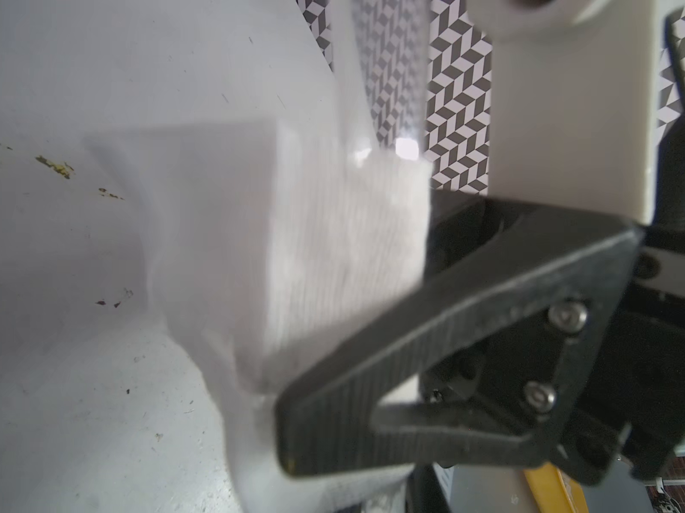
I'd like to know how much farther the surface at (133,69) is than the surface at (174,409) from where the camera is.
0.070 m

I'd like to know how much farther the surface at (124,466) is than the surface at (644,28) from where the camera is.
0.090 m

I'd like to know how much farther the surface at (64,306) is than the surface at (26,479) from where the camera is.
0.032 m

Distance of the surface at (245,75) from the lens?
0.362 m

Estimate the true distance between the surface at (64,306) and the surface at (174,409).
0.078 m

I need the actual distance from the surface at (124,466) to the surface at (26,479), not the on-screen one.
0.034 m

